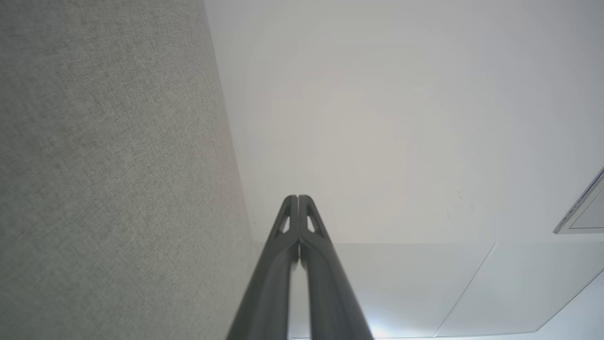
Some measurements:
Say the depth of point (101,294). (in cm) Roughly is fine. 15
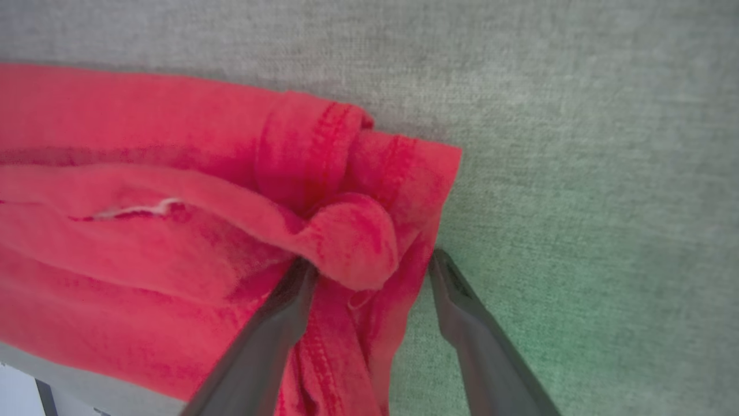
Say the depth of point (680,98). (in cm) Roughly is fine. 7
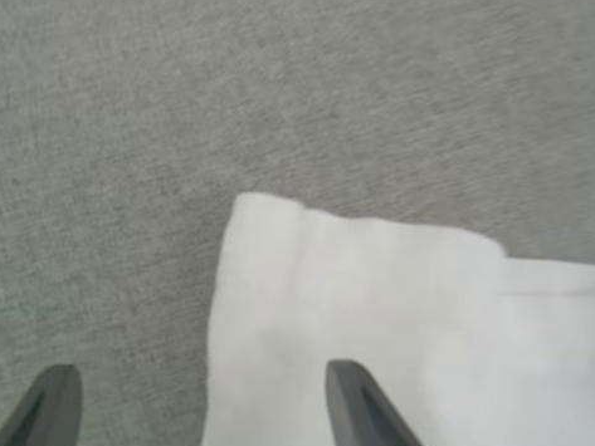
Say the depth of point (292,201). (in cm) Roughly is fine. 15
